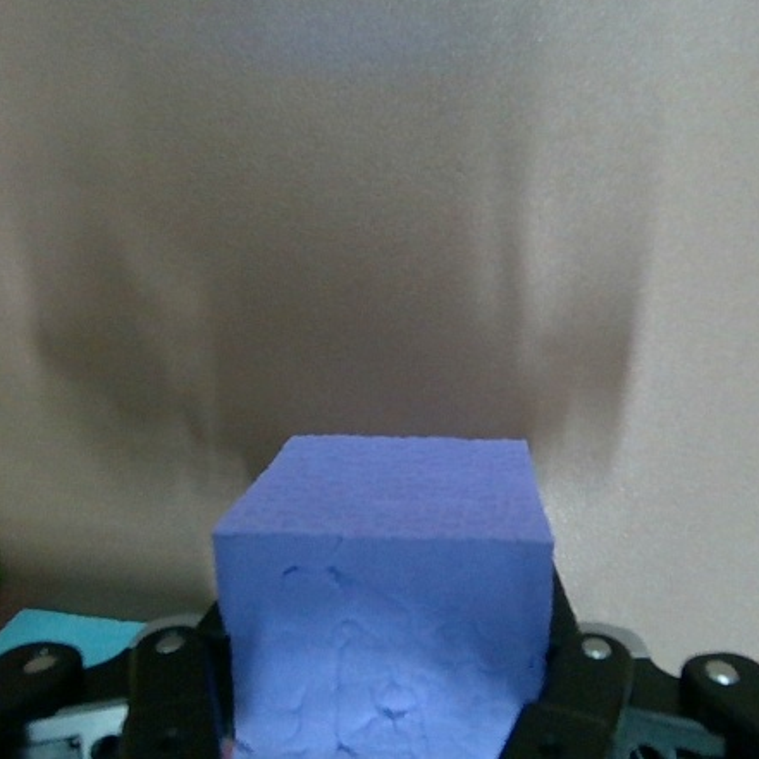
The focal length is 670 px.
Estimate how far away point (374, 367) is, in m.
0.163
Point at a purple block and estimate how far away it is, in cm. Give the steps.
Pixel: (388, 561)
Edges: (219, 597), (551, 597)
Size in the image = 551 - 219 = 332 px
Actual size ≈ 5.8 cm
Depth = focal length × actual size / size in the image = 670 × 5.8 / 332 = 11.7 cm
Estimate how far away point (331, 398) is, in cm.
16.5
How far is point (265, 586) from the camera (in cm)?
11.4
